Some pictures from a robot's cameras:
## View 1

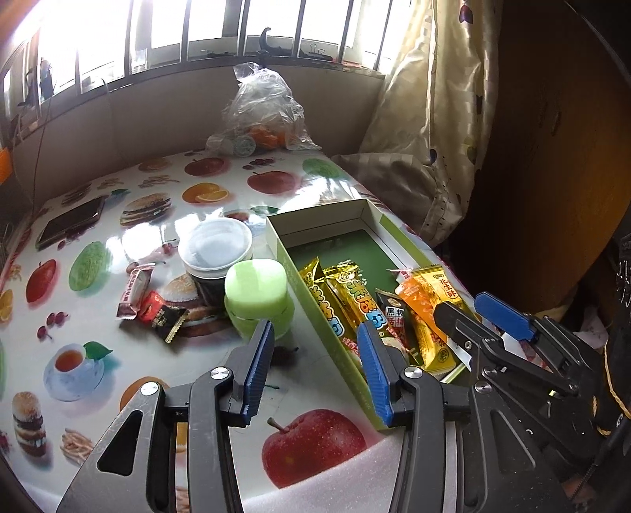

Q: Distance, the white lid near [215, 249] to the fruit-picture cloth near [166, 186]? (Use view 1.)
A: about 277 mm
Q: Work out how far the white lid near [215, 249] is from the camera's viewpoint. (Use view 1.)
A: about 198 mm
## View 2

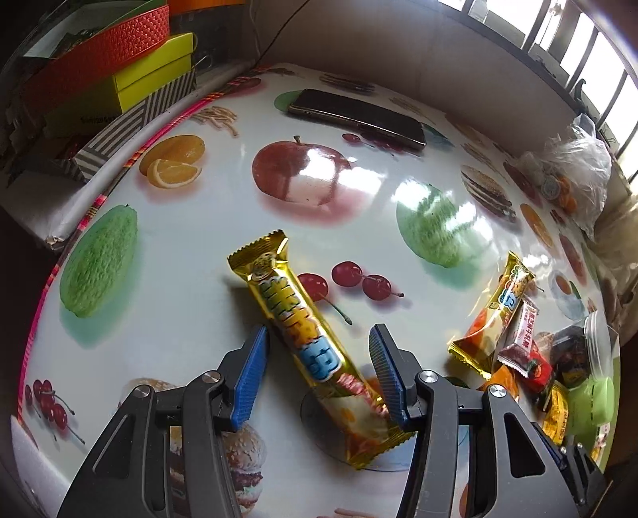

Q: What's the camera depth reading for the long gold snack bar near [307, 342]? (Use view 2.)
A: about 107 mm
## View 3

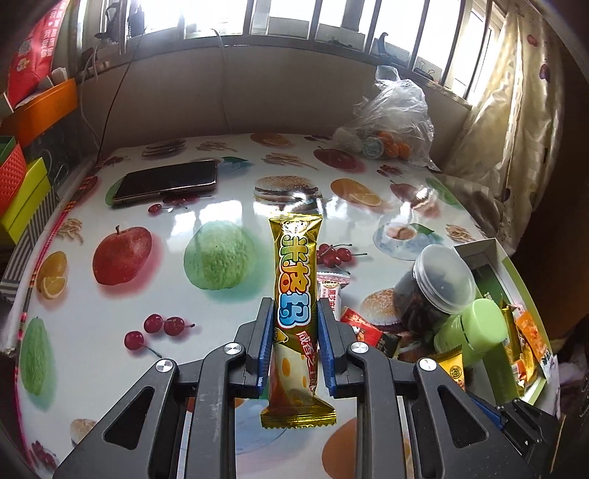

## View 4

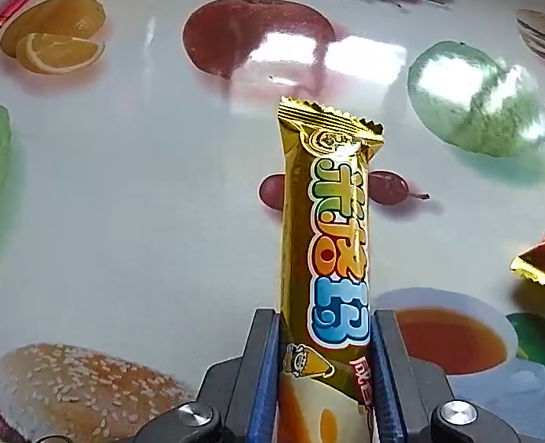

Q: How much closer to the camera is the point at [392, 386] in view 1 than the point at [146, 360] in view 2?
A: 36 mm
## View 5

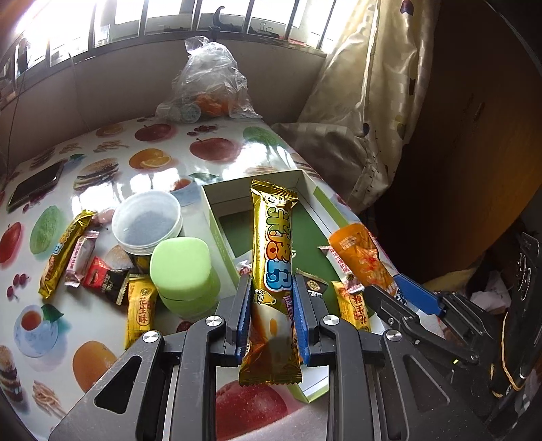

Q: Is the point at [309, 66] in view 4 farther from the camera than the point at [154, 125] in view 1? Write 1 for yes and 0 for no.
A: 0
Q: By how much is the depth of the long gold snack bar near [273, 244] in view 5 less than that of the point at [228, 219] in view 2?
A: 35 mm
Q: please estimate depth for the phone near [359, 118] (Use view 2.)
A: about 237 mm
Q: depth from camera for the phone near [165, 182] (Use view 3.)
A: about 275 mm
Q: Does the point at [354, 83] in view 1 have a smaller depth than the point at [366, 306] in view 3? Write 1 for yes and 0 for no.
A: 0
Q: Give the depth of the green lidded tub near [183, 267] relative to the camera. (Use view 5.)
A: about 139 mm
